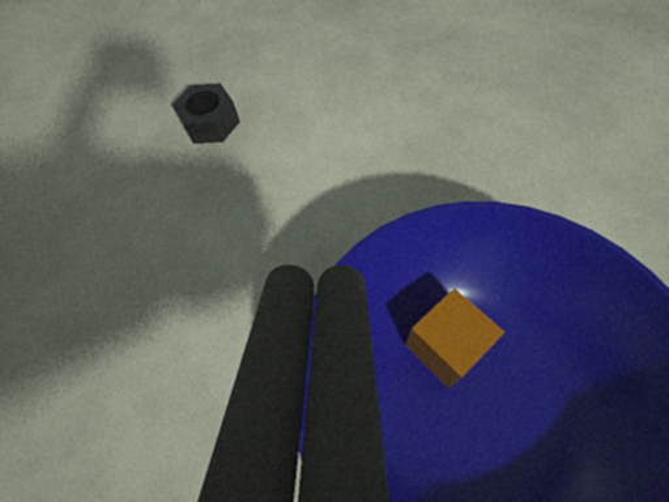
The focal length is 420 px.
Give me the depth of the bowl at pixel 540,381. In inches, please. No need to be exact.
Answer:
7 inches
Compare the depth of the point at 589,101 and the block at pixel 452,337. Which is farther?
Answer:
the point at 589,101
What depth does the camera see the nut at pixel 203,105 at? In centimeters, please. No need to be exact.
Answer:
26 centimeters
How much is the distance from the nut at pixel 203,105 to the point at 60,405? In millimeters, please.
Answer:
181 millimeters
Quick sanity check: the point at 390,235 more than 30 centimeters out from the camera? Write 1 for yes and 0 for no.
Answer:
0
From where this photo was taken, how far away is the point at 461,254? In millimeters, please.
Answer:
189 millimeters
